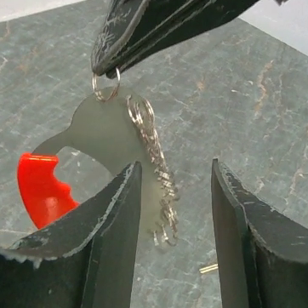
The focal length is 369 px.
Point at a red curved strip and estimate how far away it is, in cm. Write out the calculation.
Location: (40, 188)
Endpoints: (20, 196), (57, 179)
Span in pixels = √((57 - 20)² + (196 - 179)²) = 41 px
Actual span ≈ 2.2 cm
Distance from the camera = focal length × actual span / span in pixels = 369 × 2.2 / 41 = 19.8 cm
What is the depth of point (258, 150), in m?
0.53
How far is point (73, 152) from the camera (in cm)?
46.5
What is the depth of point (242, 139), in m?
0.54
